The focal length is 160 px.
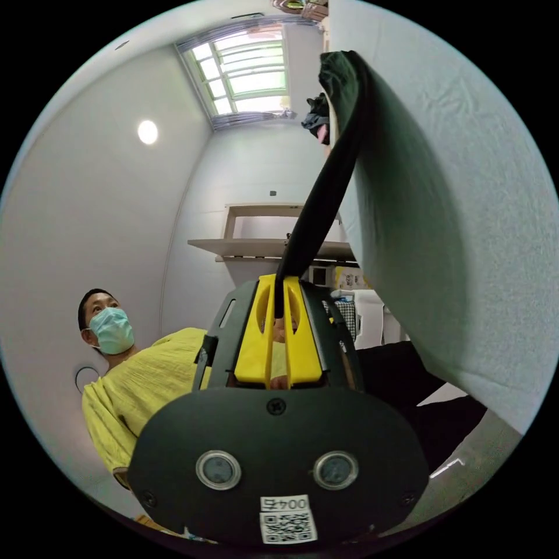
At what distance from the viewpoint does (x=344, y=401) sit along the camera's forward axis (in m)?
0.045

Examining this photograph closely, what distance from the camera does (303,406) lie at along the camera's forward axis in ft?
0.147

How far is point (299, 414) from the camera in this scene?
0.139 feet

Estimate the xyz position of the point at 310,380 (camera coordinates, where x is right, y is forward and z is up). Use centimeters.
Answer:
(1.2, 5.9, -4.0)

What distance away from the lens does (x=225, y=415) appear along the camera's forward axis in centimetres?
4.1

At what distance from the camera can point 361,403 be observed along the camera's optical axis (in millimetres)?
43

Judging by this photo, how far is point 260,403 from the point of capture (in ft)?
0.149

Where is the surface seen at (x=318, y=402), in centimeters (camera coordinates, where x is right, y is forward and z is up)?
(1.2, 4.6, -4.0)

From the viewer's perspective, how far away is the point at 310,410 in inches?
1.72

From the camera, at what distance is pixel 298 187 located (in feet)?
9.267

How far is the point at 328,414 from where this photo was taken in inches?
1.66
